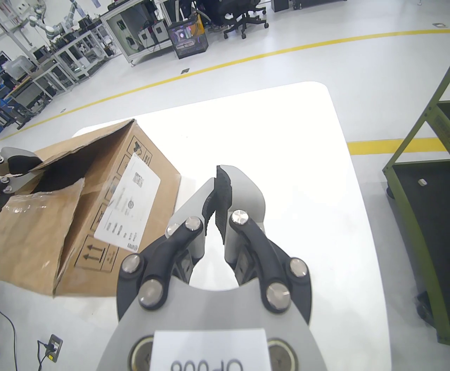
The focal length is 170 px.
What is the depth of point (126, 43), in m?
2.847
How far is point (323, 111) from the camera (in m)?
0.366
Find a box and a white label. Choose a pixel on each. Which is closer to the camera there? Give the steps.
Box: pixel (50, 251), depth ≈ 15.9 cm
White label: pixel (122, 224), depth ≈ 22.0 cm
Comparison: 15.9 < 22.0
Closer: box
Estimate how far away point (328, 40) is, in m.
1.702
